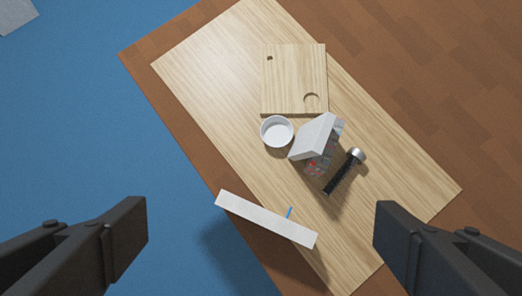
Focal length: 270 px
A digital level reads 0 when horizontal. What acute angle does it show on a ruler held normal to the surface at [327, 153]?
90°
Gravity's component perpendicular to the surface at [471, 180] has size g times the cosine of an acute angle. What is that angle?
0°
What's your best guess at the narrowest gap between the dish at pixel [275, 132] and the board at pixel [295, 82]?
13 mm
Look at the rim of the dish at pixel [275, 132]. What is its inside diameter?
65 mm
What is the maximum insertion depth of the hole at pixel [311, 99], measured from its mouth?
7 mm
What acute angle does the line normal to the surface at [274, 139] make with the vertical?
0°
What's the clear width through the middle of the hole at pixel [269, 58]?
14 mm
